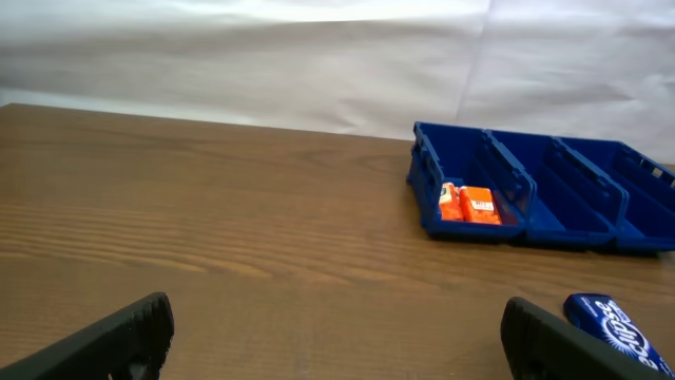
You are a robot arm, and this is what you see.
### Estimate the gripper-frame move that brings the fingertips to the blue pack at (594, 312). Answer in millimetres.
It's 211 millimetres right, 142 millimetres down and 150 millimetres forward in the gripper's frame.

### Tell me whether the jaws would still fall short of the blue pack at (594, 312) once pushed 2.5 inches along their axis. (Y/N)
Y

